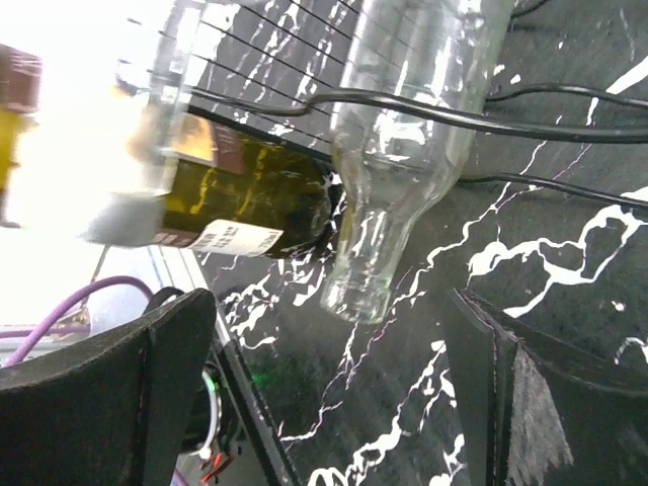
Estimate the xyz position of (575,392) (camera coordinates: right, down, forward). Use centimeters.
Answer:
(3.7, 2.2, 6.1)

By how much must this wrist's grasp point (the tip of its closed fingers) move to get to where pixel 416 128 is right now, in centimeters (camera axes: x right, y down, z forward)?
(3.6, -6.6, 2.8)

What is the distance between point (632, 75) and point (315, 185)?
0.170 meters

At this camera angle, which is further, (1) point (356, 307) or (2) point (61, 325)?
(2) point (61, 325)

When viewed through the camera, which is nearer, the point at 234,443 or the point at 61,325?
the point at 234,443

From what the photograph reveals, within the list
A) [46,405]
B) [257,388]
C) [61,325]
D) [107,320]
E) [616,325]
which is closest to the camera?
[46,405]

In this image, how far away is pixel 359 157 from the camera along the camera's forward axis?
18.3cm

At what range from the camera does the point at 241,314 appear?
0.344 m

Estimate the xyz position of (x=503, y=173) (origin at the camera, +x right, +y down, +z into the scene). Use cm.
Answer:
(8.3, -3.2, 19.9)

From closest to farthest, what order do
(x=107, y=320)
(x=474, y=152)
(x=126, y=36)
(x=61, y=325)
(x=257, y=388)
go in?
(x=126, y=36) < (x=474, y=152) < (x=257, y=388) < (x=107, y=320) < (x=61, y=325)

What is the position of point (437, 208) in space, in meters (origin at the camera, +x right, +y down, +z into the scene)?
(0.059, -0.018, 0.225)

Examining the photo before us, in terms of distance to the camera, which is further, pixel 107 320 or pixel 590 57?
pixel 107 320

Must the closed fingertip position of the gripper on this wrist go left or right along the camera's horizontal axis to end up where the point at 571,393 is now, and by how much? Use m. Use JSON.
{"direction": "right", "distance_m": 0.035}

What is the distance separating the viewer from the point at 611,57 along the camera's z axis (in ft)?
0.566

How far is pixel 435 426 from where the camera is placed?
0.210 meters

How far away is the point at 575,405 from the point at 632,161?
0.142 metres

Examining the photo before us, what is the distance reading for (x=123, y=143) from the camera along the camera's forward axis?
0.351 feet

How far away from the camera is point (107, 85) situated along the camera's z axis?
10.8 centimetres

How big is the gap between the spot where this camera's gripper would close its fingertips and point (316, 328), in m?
0.136

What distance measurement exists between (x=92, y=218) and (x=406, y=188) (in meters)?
0.119

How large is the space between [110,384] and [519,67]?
20.8cm

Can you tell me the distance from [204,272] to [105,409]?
31.7cm

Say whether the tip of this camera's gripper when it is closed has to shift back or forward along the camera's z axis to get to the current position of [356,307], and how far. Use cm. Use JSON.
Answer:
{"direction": "forward", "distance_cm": 4.2}

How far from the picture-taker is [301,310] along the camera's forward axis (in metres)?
0.293

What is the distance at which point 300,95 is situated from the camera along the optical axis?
324 millimetres

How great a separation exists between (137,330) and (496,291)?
153 millimetres

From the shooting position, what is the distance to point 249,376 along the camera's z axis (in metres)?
0.329
